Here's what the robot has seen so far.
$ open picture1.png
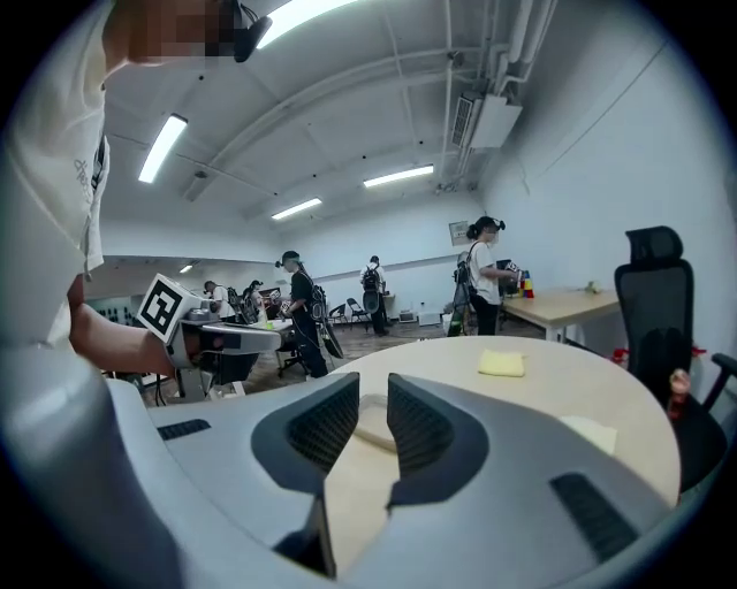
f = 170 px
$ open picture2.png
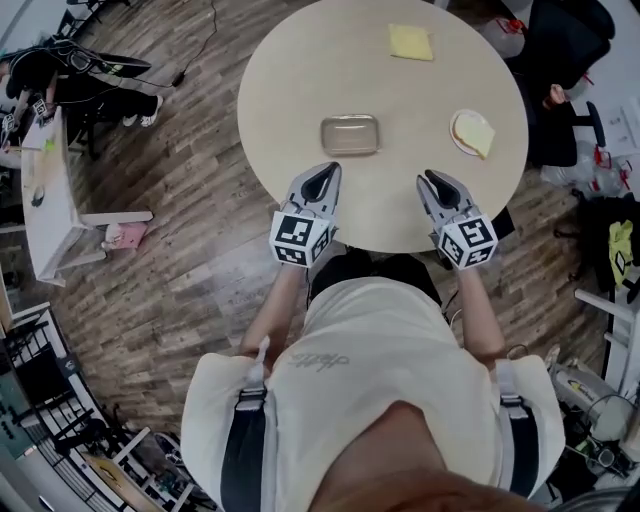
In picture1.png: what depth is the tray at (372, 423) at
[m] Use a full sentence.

In camera coordinates, the tray at (372, 423) has a depth of 0.32 m.

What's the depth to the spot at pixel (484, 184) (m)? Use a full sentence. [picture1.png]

Relative to the camera, the spot at pixel (484, 184) sits at a depth of 2.96 m.

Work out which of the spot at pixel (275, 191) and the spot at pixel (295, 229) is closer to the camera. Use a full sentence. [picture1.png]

Of the spot at pixel (275, 191) and the spot at pixel (295, 229), the shallower in depth is the spot at pixel (275, 191).

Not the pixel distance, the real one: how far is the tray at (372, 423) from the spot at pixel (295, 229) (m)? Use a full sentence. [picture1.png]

A straight line from the tray at (372, 423) to the spot at pixel (295, 229) would be 5.60 m long.

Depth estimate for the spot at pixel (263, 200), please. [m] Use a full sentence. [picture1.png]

Looking through the camera, the spot at pixel (263, 200) is about 3.50 m away.

